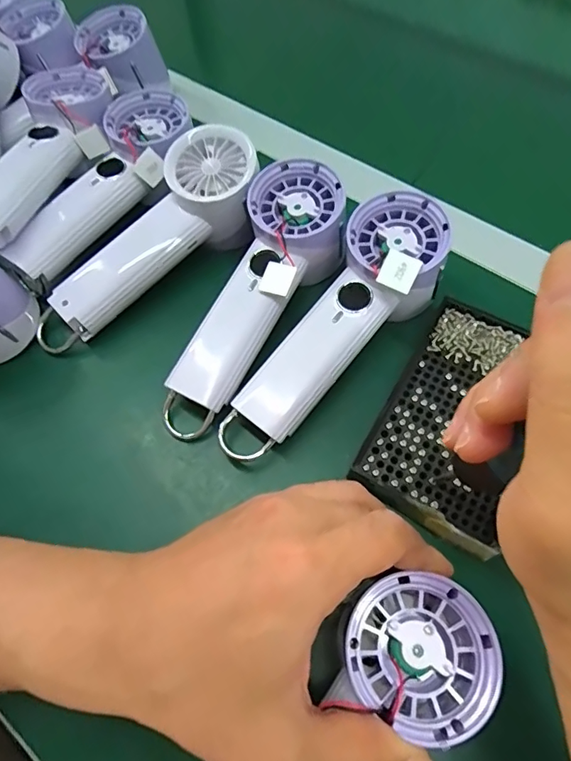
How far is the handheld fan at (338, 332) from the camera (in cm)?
30.0
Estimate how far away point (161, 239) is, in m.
0.32
